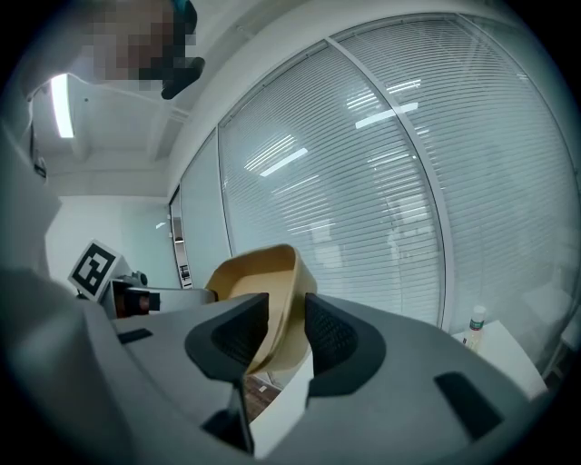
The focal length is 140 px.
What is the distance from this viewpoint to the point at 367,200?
0.454 meters

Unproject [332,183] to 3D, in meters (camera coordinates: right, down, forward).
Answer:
(0.165, -0.189, 0.520)

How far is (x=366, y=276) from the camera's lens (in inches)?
18.29

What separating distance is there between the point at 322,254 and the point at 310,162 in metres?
0.406

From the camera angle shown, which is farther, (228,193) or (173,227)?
(173,227)

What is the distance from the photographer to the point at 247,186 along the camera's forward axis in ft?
2.582

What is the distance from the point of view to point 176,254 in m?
1.970

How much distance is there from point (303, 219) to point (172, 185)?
92.57 inches

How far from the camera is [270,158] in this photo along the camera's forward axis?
68.2 cm

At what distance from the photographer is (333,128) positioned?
19.44 inches

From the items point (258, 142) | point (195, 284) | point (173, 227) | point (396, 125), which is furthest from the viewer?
point (173, 227)

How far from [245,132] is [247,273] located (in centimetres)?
97.9

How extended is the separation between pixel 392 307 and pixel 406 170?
49.7 cm

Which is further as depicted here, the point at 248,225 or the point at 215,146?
the point at 215,146

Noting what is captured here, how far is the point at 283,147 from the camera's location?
636mm

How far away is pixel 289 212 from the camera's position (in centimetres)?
63.8

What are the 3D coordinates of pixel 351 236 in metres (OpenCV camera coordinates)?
(0.228, 0.024, 0.493)

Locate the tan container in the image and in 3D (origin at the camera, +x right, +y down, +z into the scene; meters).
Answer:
[263, 273], at (-0.037, 0.059, 0.178)
